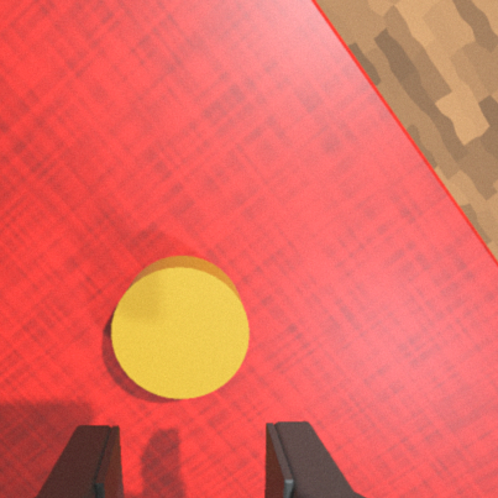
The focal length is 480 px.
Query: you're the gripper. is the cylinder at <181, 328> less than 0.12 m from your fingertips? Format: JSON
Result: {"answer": true}
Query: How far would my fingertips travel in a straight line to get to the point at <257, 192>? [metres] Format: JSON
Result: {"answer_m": 0.117}
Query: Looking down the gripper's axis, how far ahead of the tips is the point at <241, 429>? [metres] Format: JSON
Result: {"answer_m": 0.096}
